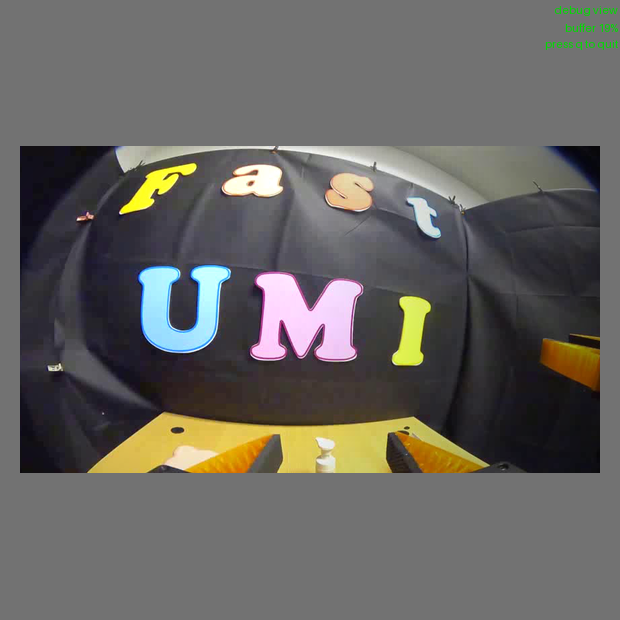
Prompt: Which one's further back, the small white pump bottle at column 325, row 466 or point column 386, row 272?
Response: point column 386, row 272

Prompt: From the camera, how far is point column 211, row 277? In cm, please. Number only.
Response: 66.5

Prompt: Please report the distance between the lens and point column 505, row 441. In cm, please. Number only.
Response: 45.9

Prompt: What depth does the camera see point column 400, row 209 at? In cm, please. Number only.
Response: 81.3

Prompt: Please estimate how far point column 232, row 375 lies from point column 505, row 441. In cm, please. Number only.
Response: 117.8

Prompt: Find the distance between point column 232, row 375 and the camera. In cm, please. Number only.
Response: 68.0

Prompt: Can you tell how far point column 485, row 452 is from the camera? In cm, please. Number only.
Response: 51.8

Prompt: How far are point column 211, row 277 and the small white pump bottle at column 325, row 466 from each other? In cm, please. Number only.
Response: 68.4

